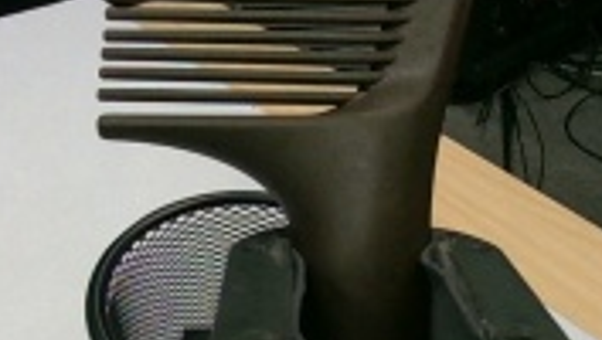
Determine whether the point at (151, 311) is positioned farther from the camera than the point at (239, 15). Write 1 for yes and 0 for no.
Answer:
1
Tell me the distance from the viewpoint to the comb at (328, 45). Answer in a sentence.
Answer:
The depth is 85 mm.
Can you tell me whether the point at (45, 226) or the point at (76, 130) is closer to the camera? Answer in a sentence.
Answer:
That would be the point at (45, 226).
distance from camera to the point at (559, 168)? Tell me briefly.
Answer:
Depth: 1522 mm.
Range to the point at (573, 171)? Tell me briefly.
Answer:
Approximately 1516 mm.
